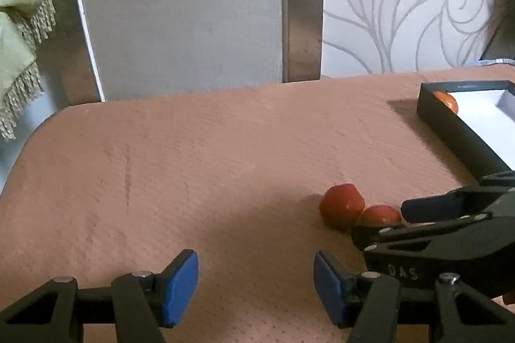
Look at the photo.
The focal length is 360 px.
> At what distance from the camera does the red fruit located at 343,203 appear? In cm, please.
Its depth is about 26.1cm.
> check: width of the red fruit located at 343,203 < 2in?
Yes
